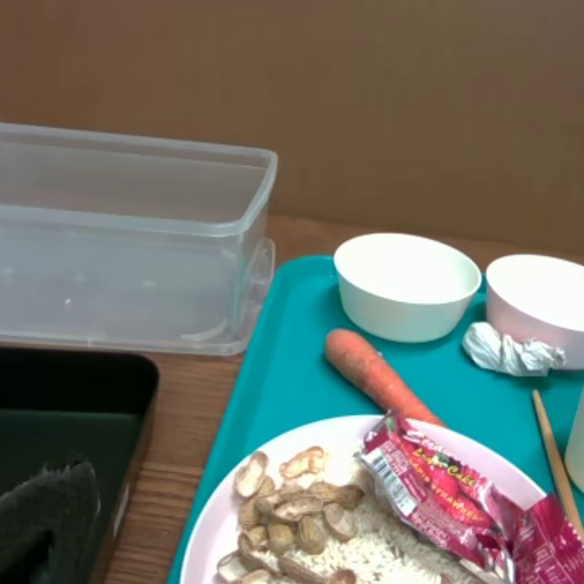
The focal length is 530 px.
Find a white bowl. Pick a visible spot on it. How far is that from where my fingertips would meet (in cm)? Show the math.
Where the fingertips would meet: pixel (343, 479), depth ≈ 9.5 cm
White bowl: pixel (409, 278), depth ≈ 46.9 cm
Ahead = object depth − fingertip depth = 46.9 − 9.5 = 37.4 cm
Right of the fingertips ≈ 5.5 cm
Down from the fingertips ≈ -4.7 cm
Total distance = √(ahead² + right² + down²) = √(37.4² + 5.5² + (-4.7)²) = 38.1 cm
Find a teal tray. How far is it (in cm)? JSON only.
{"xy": [291, 391], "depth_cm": 35.4}
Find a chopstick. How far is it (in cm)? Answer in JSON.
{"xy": [562, 479], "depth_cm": 30.6}
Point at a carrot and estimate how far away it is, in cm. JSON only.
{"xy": [352, 356], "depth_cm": 35.6}
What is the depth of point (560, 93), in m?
0.534
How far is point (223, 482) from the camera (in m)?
0.260
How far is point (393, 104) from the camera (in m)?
0.551
